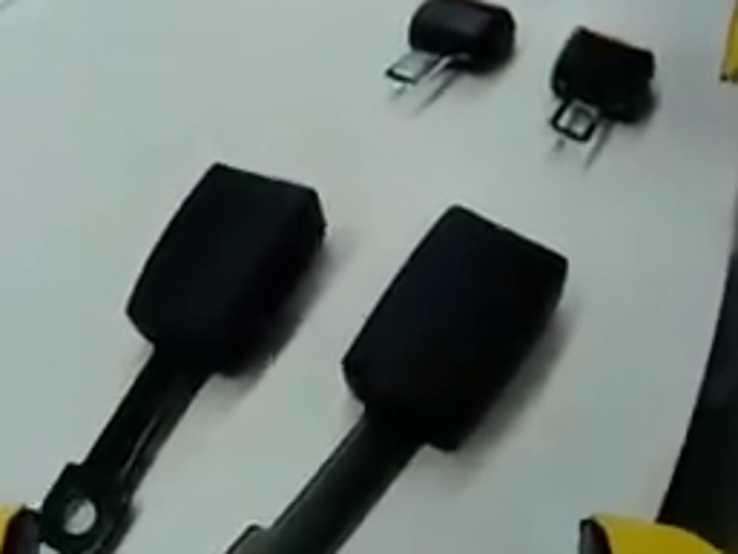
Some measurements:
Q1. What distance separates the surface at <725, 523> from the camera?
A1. 175 mm.

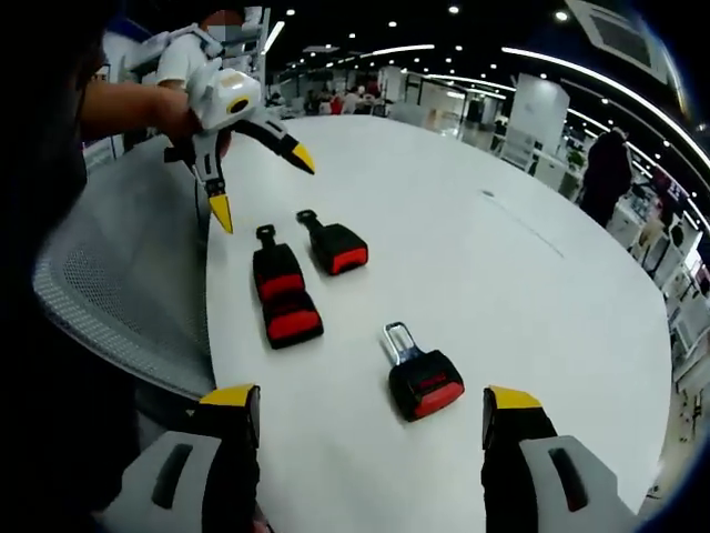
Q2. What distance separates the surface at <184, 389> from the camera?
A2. 136 mm.

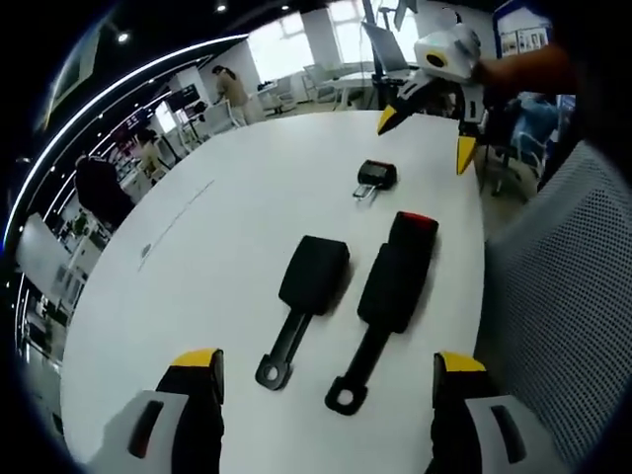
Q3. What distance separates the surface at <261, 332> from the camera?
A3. 203 mm.

